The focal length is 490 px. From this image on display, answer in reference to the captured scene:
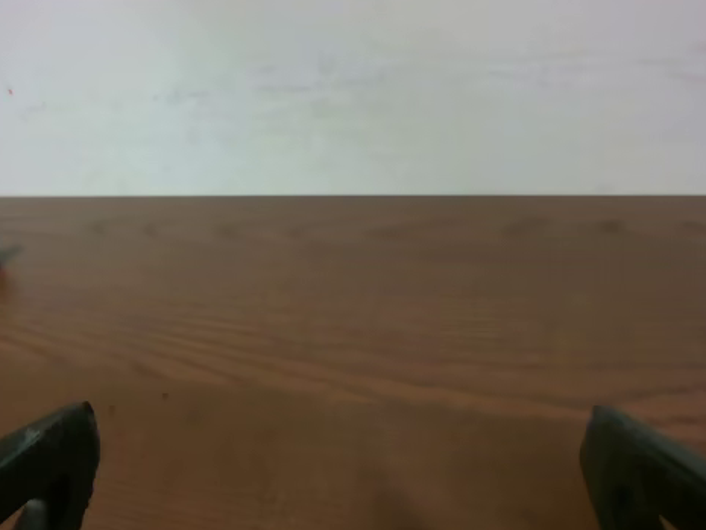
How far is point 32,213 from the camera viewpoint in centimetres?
70.1

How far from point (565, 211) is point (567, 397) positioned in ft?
0.916

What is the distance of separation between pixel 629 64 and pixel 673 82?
0.047m

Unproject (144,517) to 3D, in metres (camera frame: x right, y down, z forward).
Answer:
(-0.115, 0.140, 0.268)

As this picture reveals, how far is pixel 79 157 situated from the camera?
713 mm

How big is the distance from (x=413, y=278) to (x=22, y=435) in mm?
391

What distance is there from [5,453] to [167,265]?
47.8cm

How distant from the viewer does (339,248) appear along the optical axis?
0.515 meters

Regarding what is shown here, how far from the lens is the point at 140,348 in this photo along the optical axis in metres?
0.401

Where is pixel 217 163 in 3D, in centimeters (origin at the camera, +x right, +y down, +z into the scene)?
(-18.3, -13.8, 66.1)

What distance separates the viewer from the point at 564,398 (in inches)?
12.37

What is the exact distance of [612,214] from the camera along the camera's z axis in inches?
20.41

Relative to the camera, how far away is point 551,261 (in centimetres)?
45.4

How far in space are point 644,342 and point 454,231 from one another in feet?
0.714

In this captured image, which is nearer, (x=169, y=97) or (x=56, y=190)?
(x=169, y=97)

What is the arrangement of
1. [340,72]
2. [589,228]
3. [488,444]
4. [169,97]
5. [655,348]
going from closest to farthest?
1. [488,444]
2. [655,348]
3. [589,228]
4. [340,72]
5. [169,97]

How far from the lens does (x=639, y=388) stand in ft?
1.032

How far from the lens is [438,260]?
47.4 cm

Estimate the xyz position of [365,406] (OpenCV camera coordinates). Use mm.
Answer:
(8, 93, 324)

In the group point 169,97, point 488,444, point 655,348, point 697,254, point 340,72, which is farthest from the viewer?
point 169,97

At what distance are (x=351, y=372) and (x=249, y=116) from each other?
1.293ft

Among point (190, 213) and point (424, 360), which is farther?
point (190, 213)

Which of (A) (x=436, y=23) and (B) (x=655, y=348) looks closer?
(B) (x=655, y=348)
